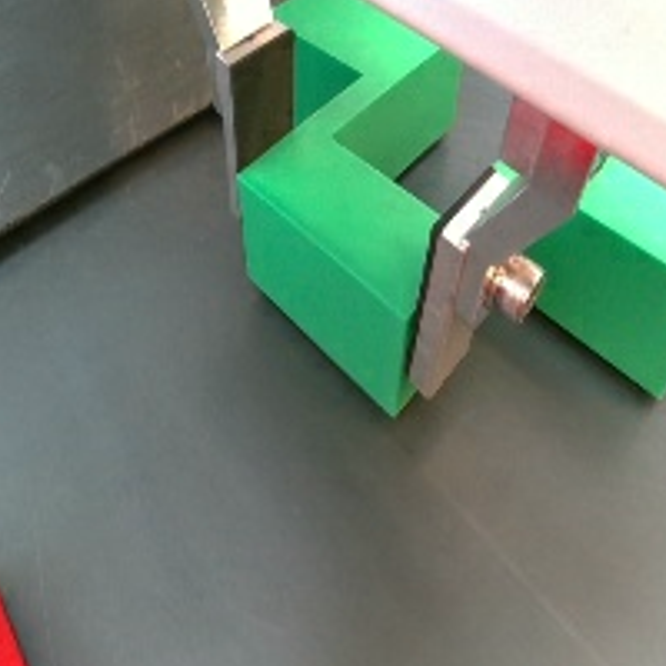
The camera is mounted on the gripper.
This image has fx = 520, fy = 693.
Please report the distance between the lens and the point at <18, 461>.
About 13.9 cm.

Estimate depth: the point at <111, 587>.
That's 12.1 cm.

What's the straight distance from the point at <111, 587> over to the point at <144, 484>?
Straight line: 2.2 cm.

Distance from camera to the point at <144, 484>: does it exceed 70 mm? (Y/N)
Y

